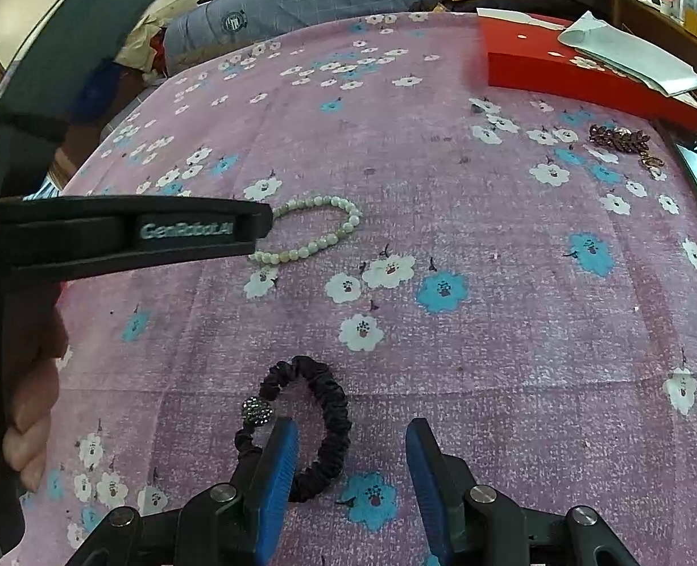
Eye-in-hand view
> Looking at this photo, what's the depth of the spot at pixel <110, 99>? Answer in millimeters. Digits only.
1346
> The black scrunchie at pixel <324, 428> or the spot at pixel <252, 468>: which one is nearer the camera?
spot at pixel <252, 468>
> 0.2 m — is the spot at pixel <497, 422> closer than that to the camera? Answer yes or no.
Yes.
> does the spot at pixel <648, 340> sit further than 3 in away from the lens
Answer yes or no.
Yes.
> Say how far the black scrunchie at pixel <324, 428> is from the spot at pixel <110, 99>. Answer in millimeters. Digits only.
2047
